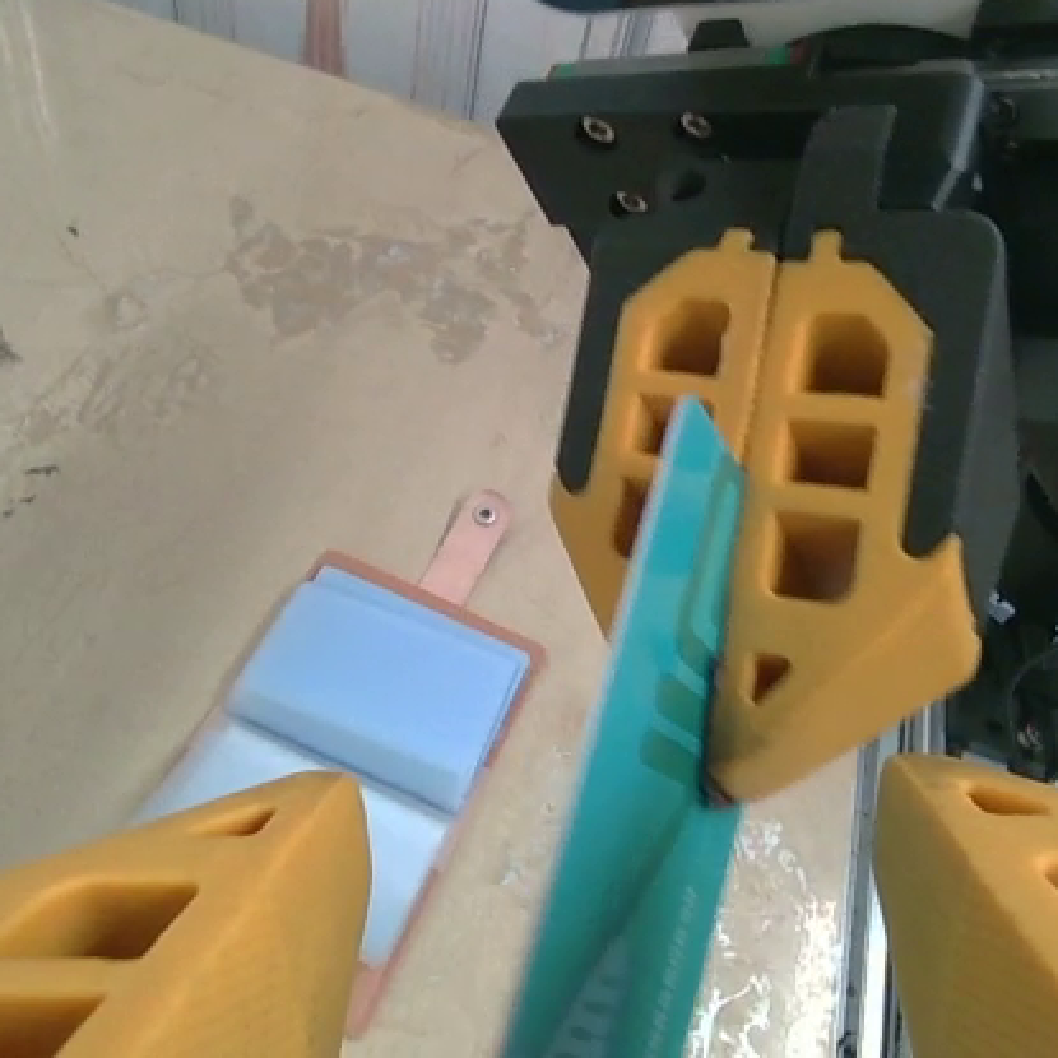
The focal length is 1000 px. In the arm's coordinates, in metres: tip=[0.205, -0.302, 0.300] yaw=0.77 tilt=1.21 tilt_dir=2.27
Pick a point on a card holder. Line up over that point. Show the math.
Card holder: pixel (368, 702)
Spot straight below the gripper: (610, 802)
Error right in the picture ≈ -0.039 m
Error up in the picture ≈ 0.146 m
Picture right, in the arm's axes = (cos(yaw), sin(yaw)) = (cos(0.77), sin(0.77)) = (0.718, 0.696)
Picture up, in the arm's axes = (-sin(yaw), cos(yaw)) = (-0.696, 0.718)
Move = error right × picture right + error up × picture up = -0.039 × (0.718, 0.696) + 0.146 × (-0.696, 0.718) = (-0.130, 0.078) m
New position = tip + move = (0.205, -0.302) + (-0.130, 0.078) = (0.075, -0.224) m
Distance to move = √((-0.130)² + 0.078²) = 0.152 m
Lined up before the move (within 0.02 m)? 0.152 ≥ 0.02, so no
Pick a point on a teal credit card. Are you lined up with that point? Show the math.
Teal credit card: pixel (653, 852)
Spot straight below the gripper: (610, 802)
Error right in the picture ≈ 0.008 m
Error up in the picture ≈ 0.001 m
Picture right, in the arm's axes = (cos(yaw), sin(yaw)) = (cos(0.77), sin(0.77)) = (0.718, 0.696)
Picture up, in the arm's axes = (-sin(yaw), cos(yaw)) = (-0.696, 0.718)
Move = error right × picture right + error up × picture up = 0.008 × (0.718, 0.696) + 0.001 × (-0.696, 0.718) = (0.005, 0.006) m
New position = tip + move = (0.205, -0.302) + (0.005, 0.006) = (0.210, -0.296) m
Distance to move = √(0.005² + 0.006²) = 0.008 m
Lined up (within 0.02 m)? 0.008 < 0.02, so yes
